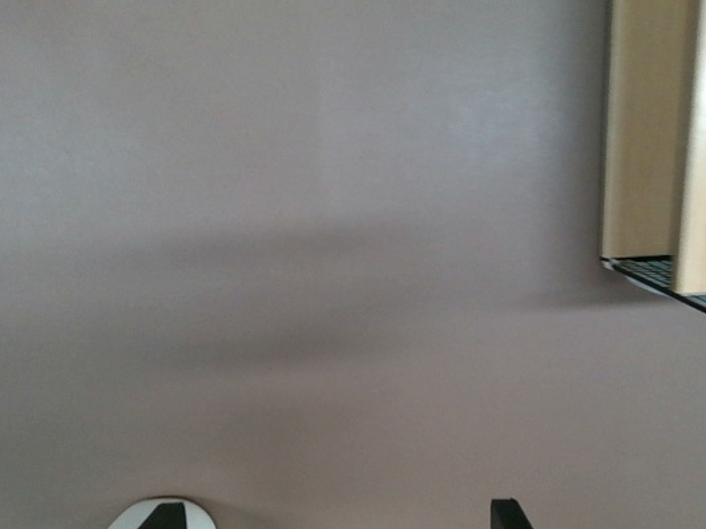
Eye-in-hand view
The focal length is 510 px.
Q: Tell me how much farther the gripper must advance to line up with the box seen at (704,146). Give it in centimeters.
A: 20 cm
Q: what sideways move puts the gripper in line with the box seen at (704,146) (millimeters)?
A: right: 226 mm
